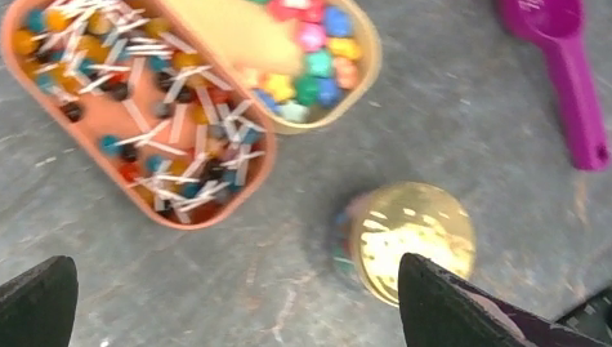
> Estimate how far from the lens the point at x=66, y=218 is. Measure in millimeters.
Roughly 366 millimeters.
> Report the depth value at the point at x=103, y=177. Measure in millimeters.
It's roughly 377 millimeters from the lens.
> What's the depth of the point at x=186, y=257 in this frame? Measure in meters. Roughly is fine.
It's about 0.39 meters away.
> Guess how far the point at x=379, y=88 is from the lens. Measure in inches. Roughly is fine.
18 inches.
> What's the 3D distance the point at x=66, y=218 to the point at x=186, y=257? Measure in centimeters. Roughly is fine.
I'd say 9 centimeters.
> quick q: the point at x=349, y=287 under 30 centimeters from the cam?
no
